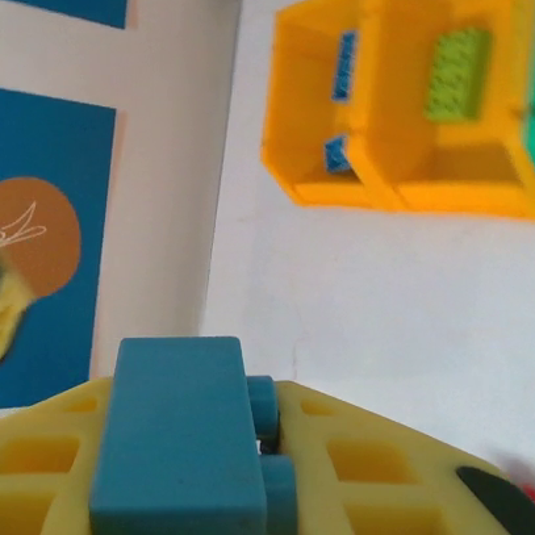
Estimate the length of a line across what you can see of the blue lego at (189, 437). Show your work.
Physical span ≈ 2.0 cm
Edges: (103, 437), (255, 437)
Span in pixels = 255 - 103 = 152 px
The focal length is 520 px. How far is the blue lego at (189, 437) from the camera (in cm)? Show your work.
Distance from the camera = focal length * physical span / span in pixels = 520 * 2.0 / 152 = 6.8 cm
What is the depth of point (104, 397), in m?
0.082
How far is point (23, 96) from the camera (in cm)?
65.1
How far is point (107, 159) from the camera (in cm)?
71.0
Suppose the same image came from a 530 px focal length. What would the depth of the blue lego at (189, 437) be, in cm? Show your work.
Distance from the camera = focal length * physical span / span in pixels = 530 * 2.0 / 152 = 7.0 cm
